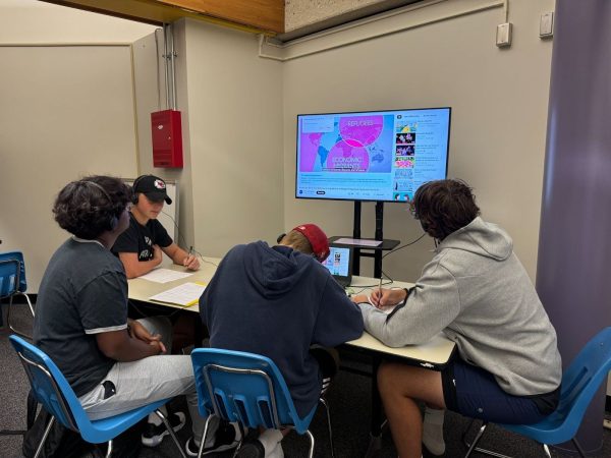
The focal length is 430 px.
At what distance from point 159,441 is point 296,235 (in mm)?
1245

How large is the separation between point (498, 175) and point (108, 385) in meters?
2.25

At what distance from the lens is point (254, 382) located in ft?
4.40

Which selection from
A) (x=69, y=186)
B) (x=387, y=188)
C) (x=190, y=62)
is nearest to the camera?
(x=69, y=186)

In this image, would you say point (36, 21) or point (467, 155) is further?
point (36, 21)

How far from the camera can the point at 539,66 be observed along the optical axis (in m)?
2.28

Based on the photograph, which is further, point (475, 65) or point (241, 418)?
point (475, 65)

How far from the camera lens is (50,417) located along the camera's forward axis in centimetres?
163

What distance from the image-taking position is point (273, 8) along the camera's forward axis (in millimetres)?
3234

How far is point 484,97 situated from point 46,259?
13.0 ft

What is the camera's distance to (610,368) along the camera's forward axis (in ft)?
4.31

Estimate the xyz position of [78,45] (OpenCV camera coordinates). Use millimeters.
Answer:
(-2008, -1629, 3807)

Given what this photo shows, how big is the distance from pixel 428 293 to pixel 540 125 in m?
1.45

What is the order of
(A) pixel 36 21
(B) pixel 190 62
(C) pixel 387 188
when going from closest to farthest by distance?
(C) pixel 387 188 < (B) pixel 190 62 < (A) pixel 36 21

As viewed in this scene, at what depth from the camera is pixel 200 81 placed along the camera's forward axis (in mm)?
3105

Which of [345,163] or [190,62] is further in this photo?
[190,62]

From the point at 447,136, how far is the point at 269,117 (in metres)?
1.74

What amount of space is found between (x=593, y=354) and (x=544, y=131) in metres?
1.30

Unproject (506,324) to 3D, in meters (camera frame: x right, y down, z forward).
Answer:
(0.68, 0.32, 1.45)

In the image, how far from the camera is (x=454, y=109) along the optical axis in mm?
2666

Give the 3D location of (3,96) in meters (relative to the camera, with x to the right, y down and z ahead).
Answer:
(-2.66, -1.17, 3.79)

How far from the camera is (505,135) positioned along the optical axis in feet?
8.07

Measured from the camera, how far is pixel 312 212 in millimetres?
3574
